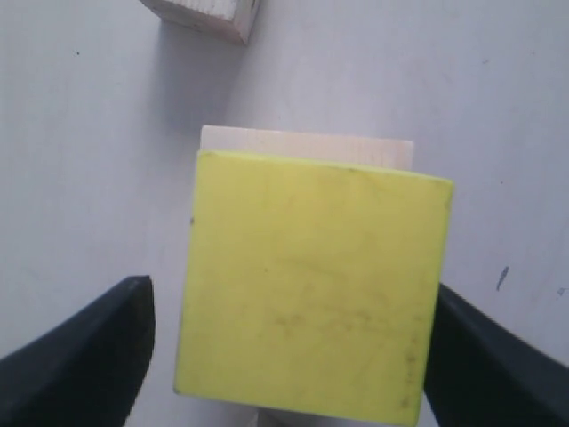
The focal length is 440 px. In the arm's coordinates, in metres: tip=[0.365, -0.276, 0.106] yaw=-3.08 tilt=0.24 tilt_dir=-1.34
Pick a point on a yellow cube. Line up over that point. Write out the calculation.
Yellow cube: pixel (311, 285)
Going straight down, the gripper lands at: (288, 310)
Gap right in the picture ~ 0.006 m
Gap up in the picture ~ 0.012 m
Picture right, in the arm's axes = (cos(yaw), sin(yaw)) = (cos(-3.08), sin(-3.08)) = (-0.998, -0.062)
Picture up, in the arm's axes = (-sin(yaw), cos(yaw)) = (0.062, -0.998)
Move = gap right * picture right + gap up * picture up = 0.006 * (-0.998, -0.062) + 0.012 * (0.062, -0.998) = (-0.005, -0.012) m
Target = tip + move = (0.365, -0.276) + (-0.005, -0.012) = (0.360, -0.288) m
Distance to move = sqrt((-0.005)**2 + (-0.012)**2) = 0.013 m
Lined up before the move (within 0.02 m)? 0.013 < 0.02, so yes
